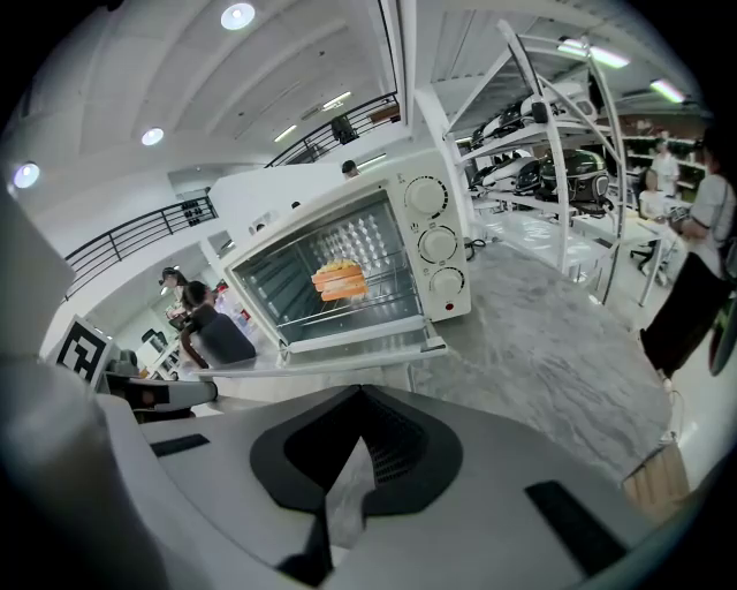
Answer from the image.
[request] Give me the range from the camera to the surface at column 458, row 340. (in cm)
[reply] Approximately 25.8 cm.
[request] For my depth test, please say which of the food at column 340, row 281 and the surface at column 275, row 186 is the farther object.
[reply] The surface at column 275, row 186 is deeper.
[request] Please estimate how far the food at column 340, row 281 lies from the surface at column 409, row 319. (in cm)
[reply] My estimate is 14.7 cm.
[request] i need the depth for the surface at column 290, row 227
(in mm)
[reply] Somewhere near 235 mm.
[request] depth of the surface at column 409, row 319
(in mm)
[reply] 306 mm or so.
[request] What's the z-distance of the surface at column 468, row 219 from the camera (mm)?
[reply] 2417 mm, roughly.
